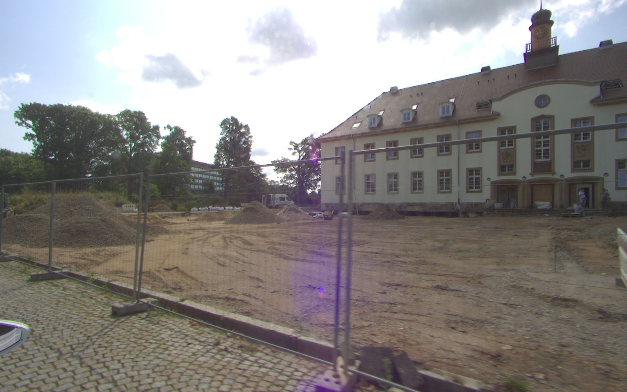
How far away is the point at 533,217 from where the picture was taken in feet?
93.2

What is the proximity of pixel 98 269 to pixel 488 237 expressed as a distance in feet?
53.6

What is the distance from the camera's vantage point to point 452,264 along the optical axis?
9.34 metres

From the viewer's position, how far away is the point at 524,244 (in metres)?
13.3

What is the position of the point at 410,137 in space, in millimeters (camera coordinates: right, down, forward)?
(11241, -7242, 37324)

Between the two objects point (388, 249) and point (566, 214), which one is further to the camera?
point (566, 214)

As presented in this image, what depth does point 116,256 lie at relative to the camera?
11279 millimetres

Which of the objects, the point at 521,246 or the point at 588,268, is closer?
the point at 588,268

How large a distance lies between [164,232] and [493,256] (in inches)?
705

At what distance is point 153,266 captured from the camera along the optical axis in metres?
9.59

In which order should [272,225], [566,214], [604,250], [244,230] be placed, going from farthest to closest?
[566,214] > [272,225] > [244,230] > [604,250]

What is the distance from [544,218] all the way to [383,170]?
57.0 feet

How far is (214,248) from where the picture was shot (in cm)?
1323

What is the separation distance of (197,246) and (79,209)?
9082 millimetres

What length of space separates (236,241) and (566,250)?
43.5 ft

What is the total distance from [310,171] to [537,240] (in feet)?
212

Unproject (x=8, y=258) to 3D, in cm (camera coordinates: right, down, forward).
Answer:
(-829, 149, 870)

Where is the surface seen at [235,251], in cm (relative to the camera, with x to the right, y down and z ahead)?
(-307, 186, 1256)

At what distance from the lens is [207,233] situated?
62.8 feet

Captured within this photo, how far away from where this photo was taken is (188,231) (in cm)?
2126

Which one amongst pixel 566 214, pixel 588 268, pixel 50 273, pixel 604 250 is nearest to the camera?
pixel 50 273

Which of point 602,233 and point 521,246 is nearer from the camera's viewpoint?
point 521,246

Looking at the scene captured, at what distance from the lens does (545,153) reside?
1193 inches
